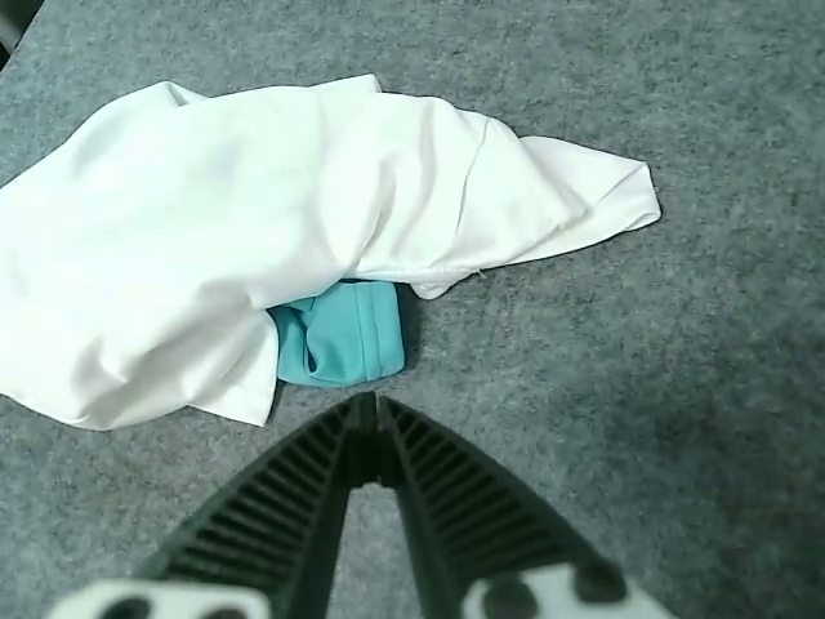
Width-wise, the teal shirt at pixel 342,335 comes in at 2.3 inches.
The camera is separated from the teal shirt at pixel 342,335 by 10.1 inches.
